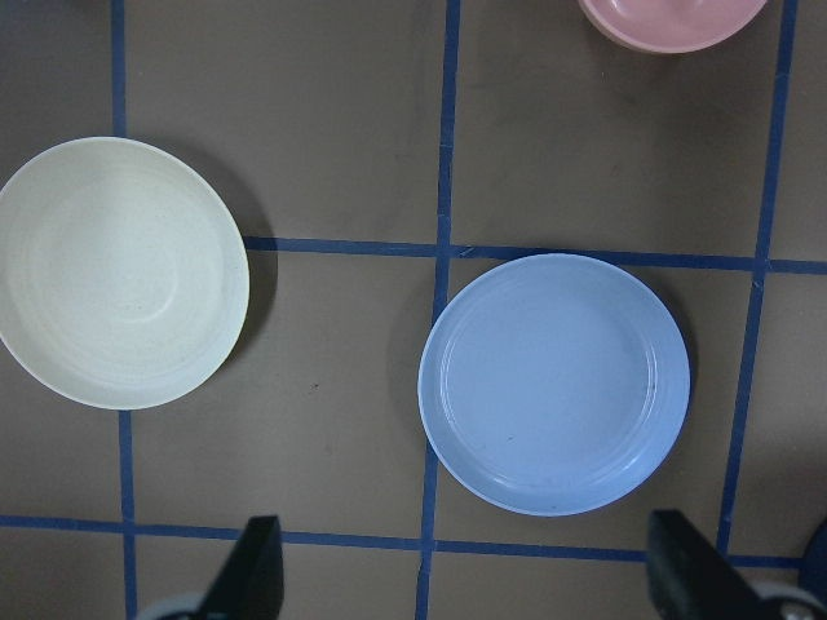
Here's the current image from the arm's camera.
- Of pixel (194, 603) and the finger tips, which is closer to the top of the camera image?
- The finger tips
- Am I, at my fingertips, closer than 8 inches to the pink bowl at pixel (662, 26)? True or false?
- False
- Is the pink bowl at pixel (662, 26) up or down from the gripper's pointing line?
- Up
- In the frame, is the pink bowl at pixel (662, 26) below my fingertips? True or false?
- False
